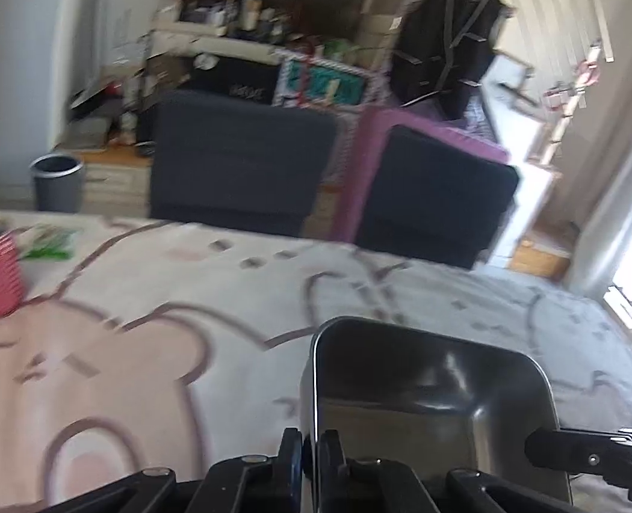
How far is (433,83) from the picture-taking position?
6.207 feet

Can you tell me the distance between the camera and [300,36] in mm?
1961

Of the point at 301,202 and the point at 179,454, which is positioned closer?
the point at 179,454

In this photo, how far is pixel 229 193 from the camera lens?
0.965 meters

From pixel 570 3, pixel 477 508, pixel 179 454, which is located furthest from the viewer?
pixel 570 3

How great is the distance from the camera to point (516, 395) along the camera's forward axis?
19.8 centimetres

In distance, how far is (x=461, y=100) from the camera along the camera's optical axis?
6.395 ft

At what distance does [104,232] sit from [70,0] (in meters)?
1.738

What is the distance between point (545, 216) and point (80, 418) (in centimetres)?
329.3

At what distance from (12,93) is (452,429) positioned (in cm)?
221.6

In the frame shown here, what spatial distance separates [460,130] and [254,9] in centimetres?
107.7

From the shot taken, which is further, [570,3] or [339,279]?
[570,3]

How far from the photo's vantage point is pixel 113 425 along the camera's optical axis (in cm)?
32.3

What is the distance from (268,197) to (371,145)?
3.344 feet

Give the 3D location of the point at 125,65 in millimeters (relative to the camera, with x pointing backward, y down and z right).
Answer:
(-2079, -1053, -984)

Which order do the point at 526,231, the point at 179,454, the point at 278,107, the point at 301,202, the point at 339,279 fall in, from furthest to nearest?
the point at 526,231 > the point at 301,202 > the point at 278,107 > the point at 339,279 > the point at 179,454

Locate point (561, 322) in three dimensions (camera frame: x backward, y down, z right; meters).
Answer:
(-0.681, 0.098, 0.421)

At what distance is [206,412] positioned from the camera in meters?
0.362

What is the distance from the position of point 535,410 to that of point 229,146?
83.0 cm

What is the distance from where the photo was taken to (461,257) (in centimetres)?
122.4

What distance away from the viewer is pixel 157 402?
35.6 centimetres

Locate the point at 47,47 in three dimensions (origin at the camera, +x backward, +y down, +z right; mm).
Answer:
(-1563, -979, -1150)
